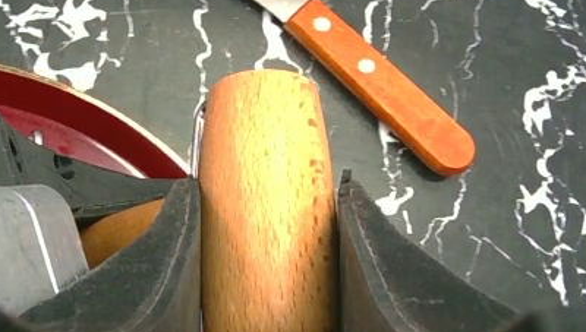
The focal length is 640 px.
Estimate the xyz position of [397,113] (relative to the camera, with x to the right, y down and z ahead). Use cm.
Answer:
(5.2, -2.6, 31.4)

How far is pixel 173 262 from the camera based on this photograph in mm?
95

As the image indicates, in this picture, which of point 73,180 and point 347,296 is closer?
point 347,296

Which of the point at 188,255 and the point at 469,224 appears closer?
the point at 188,255

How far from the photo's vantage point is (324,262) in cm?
13.1

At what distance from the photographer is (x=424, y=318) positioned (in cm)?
7.4

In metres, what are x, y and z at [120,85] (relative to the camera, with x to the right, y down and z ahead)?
(-0.082, -0.039, 0.299)

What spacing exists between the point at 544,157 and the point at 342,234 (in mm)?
258

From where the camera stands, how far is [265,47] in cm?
32.2

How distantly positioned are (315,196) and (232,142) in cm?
2.2

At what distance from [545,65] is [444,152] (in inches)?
3.88

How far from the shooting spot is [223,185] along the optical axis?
0.444ft

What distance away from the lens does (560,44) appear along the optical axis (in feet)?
1.203

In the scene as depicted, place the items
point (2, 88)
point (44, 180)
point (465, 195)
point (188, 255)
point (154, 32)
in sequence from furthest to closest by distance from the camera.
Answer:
point (465, 195) → point (154, 32) → point (2, 88) → point (44, 180) → point (188, 255)

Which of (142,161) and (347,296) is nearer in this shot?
(347,296)

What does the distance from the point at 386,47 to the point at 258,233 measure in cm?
23.1

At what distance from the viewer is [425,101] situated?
12.54 inches

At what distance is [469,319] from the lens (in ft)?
0.242

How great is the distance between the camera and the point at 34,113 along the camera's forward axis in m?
0.272

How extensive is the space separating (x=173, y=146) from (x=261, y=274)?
183mm

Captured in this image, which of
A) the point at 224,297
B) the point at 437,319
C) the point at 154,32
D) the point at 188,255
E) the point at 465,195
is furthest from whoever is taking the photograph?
the point at 465,195

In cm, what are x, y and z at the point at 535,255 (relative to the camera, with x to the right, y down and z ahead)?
(12.5, 4.5, 33.2)
